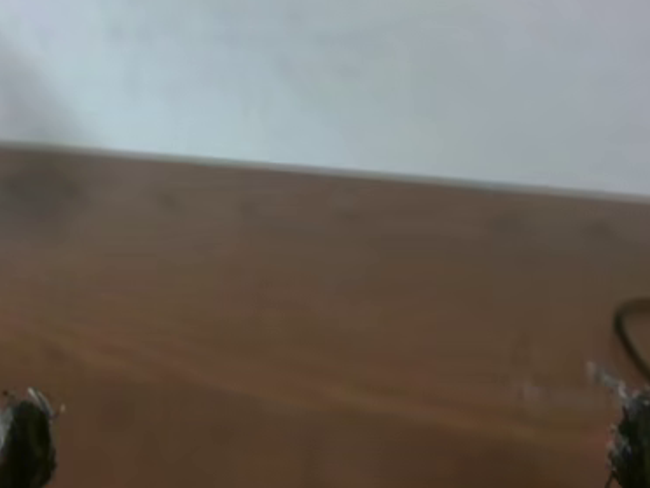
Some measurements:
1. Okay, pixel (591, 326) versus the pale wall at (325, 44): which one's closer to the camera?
Pixel (591, 326) is closest.
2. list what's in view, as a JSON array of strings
["brown surface", "pale wall-like background", "dark curved loop at the right edge", "dark frayed gripper tip at bottom left", "dark frayed gripper tip at bottom right"]
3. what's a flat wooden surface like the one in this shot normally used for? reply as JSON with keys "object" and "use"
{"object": "flat wooden surface", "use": "putting things on or working on"}
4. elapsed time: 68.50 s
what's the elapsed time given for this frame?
68.50 s
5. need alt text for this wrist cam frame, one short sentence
A blurry view of a brown surface meeting a pale background, with dark gripper tips in the bottom corners.
